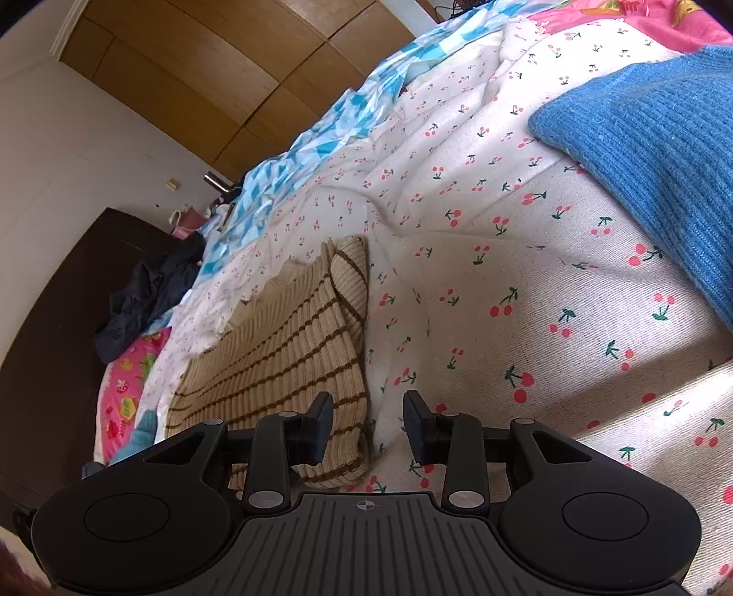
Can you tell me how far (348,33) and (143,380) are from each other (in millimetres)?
2101

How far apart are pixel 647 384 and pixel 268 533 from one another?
143 millimetres

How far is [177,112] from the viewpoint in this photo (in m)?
1.823

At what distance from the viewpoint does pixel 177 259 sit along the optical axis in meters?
1.067

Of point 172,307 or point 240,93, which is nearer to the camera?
point 172,307

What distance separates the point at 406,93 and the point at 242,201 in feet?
2.871

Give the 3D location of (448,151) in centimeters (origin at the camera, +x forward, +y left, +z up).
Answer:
(28.0, -7.4, 15.0)

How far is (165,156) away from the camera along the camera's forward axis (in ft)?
6.161

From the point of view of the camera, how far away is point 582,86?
0.552 feet

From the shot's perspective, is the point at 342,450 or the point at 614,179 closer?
the point at 614,179

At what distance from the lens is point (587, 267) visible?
13.4 cm

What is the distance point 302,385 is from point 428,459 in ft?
0.600

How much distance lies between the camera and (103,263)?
1.173 m

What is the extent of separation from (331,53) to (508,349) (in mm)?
2234

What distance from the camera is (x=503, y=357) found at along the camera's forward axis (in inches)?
5.98

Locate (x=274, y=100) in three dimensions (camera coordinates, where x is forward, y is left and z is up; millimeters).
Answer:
(1857, 608, 1411)

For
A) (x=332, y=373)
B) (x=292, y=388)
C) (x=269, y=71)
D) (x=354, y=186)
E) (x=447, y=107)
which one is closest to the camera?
(x=332, y=373)

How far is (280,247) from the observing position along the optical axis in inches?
20.20

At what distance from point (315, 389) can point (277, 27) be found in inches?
88.20

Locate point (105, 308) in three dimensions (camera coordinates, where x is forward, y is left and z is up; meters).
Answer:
(1.086, 1.059, 0.031)

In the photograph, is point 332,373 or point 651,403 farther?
point 332,373

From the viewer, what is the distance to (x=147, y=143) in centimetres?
177.5

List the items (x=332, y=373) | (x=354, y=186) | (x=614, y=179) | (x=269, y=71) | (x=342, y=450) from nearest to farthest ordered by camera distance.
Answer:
(x=614, y=179), (x=342, y=450), (x=332, y=373), (x=354, y=186), (x=269, y=71)
